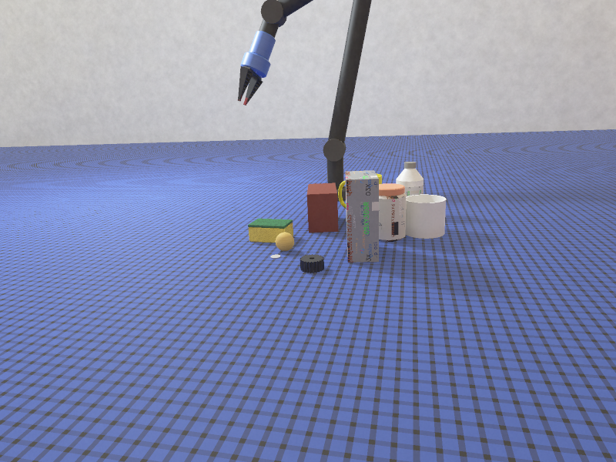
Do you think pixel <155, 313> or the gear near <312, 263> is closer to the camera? pixel <155, 313>
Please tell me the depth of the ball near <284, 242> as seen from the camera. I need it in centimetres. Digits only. 89.0
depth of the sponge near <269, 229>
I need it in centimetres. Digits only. 96.3
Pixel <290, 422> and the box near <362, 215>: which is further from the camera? box near <362, 215>
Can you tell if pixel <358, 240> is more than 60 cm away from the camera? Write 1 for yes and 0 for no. 1
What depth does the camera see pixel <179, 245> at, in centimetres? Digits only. 98.7
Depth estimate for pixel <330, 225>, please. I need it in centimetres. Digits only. 102.8
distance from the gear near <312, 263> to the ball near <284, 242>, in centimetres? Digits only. 12.6
